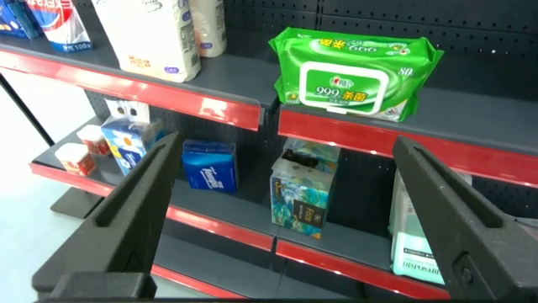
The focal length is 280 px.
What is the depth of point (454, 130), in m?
0.381
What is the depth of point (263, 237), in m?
0.709
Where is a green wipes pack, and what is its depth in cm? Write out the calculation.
Pixel: (351, 74)
Edges: (281, 69), (424, 80)
Size in pixels = √((424 − 281)² + (80 − 69)²) = 143 px
True size ≈ 18.6 cm
Distance from the camera = focal length × true size / size in pixels = 280 × 18.6 / 143 = 36.4 cm
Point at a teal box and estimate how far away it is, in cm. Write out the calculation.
Pixel: (301, 184)
Edges: (270, 189), (328, 206)
Size in pixels = √((328 − 270)² + (206 − 189)²) = 60 px
True size ≈ 13.3 cm
Distance from the camera = focal length × true size / size in pixels = 280 × 13.3 / 60 = 62.1 cm
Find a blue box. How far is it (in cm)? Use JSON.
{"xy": [208, 156], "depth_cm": 73.1}
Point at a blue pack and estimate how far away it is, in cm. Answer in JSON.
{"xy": [19, 25], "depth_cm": 60.4}
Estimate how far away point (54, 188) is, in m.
1.819
